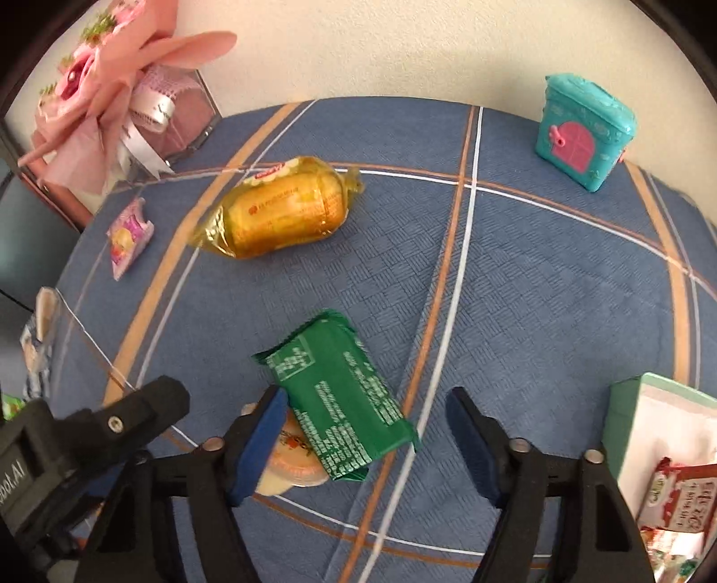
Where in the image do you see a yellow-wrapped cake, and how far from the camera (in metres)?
(286,206), 0.137 metres

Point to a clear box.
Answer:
[196,119]

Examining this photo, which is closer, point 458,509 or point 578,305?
point 458,509

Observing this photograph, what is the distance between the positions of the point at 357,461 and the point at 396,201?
156 millimetres

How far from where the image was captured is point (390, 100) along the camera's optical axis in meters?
0.238

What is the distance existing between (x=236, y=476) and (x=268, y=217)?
128mm

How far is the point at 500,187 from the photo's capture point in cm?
16.7

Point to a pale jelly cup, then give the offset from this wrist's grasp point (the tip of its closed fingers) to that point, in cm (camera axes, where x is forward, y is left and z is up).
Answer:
[291,466], offset (-2.9, 3.2, -2.6)

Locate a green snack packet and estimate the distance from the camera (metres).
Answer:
(340,394), 0.112 metres

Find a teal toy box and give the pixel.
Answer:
(582, 129)

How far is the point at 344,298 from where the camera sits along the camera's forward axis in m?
0.154

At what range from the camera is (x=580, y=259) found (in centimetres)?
13.7

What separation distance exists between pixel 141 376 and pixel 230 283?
107 mm

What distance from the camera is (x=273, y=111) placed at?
0.901 ft

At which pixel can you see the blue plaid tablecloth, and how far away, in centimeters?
[516, 291], 13.8 centimeters

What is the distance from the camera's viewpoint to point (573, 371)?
11.7cm

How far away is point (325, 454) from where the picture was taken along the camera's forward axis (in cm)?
10.3

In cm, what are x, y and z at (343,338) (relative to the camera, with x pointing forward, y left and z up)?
(12.3, 0.9, -1.0)

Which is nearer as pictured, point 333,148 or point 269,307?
point 269,307

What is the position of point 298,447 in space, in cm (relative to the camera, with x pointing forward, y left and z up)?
(10.8, 2.8, -5.7)

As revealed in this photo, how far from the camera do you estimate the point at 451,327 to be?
0.139 metres

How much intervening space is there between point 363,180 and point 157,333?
19.7 cm
